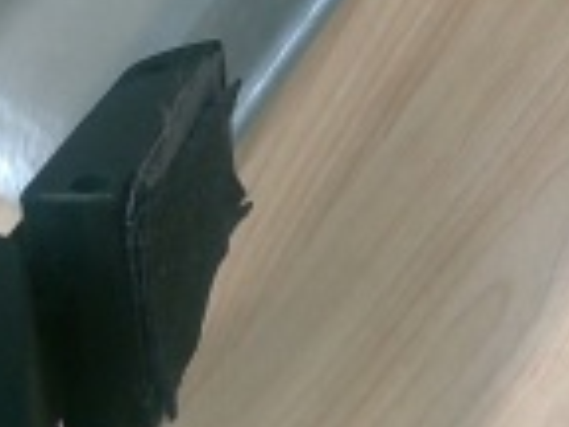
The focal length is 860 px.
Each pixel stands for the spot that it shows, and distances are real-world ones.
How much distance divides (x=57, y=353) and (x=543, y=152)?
0.166 metres

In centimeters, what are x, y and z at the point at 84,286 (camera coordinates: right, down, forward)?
(-1.7, 0.6, 8.1)

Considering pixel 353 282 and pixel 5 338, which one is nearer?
pixel 5 338

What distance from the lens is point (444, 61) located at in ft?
0.743

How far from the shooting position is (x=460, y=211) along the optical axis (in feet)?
0.729

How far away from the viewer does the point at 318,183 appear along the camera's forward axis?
8.95 inches

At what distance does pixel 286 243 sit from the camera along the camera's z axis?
227mm

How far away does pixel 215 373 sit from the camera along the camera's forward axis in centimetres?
22.5

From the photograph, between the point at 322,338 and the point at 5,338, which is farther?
the point at 322,338

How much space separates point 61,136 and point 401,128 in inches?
3.52

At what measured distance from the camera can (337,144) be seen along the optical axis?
8.96 inches

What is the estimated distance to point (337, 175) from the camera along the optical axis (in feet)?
0.744

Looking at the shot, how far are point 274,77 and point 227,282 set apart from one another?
55 millimetres

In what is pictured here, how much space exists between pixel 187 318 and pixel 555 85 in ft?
0.521

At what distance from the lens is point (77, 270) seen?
8.1cm

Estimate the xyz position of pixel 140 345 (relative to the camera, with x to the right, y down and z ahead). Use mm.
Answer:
(-13, 12, 83)

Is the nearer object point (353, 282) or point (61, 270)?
point (61, 270)

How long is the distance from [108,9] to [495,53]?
106 millimetres

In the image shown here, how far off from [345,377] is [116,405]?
0.141m

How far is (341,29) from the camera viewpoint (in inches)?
9.08

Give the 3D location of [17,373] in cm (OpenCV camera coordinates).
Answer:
(-1.9, 1.1, 6.7)
